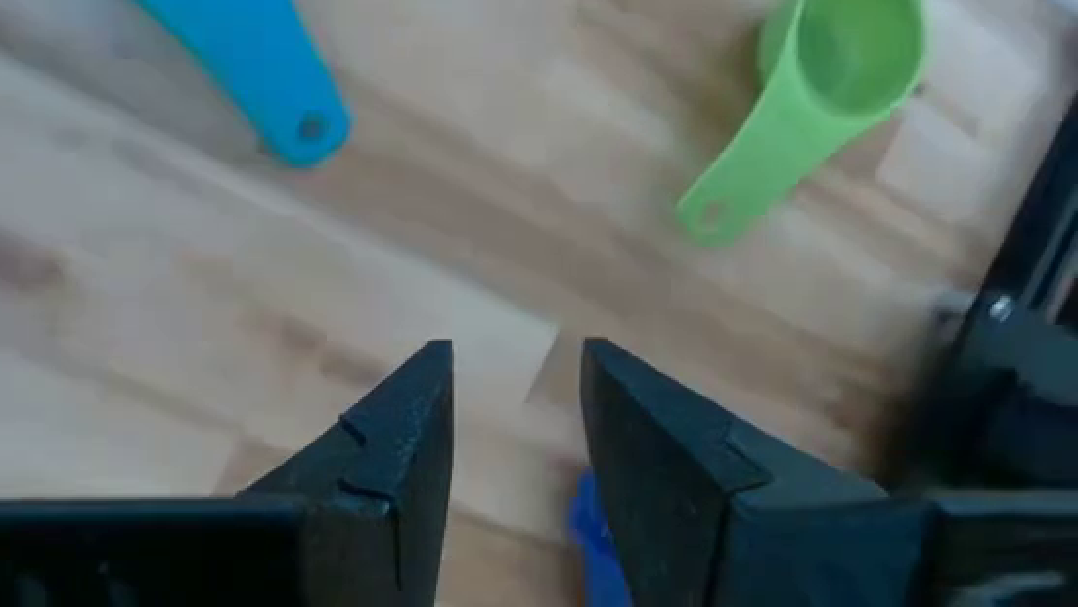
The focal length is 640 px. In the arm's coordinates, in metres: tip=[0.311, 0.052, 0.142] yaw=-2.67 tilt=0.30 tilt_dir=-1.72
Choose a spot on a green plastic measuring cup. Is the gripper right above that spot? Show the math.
Green plastic measuring cup: at (840, 47)
Where the gripper would land: (423, 260)
Offset right in the picture ≈ 0.189 m
Offset up in the picture ≈ 0.093 m
Picture right, in the arm's axes = (cos(yaw), sin(yaw)) = (cos(-2.67), sin(-2.67)) = (-0.891, -0.454)
Picture up, in the arm's axes = (-sin(yaw), cos(yaw)) = (0.454, -0.891)
Move = offset right * picture right + offset up * picture up = 0.189 * (-0.891, -0.454) + 0.093 * (0.454, -0.891) = (-0.126, -0.169) m
Target = tip + move = (0.311, 0.052) + (-0.126, -0.169) = (0.185, -0.117) m
Distance to move = sqrt((-0.126)^2 + (-0.169)^2) = 0.211 m
Lined up (within 0.02 m)? 0.211 >= 0.02, so no
